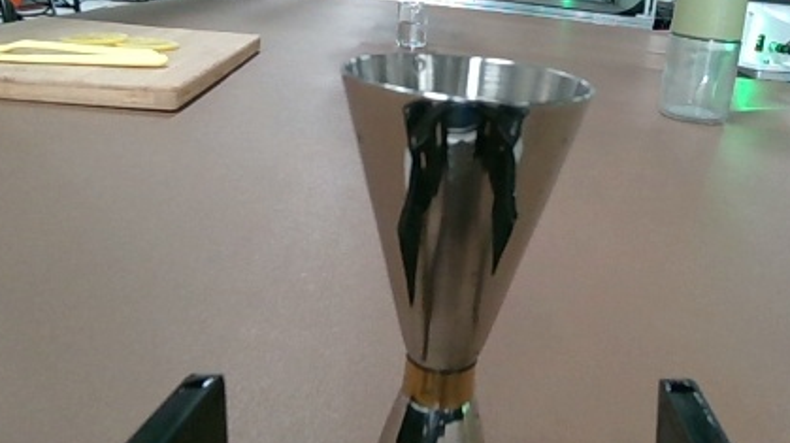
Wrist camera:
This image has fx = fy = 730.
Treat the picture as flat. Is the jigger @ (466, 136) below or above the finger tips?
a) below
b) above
b)
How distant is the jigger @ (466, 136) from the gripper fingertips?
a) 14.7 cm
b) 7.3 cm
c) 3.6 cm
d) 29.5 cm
b)
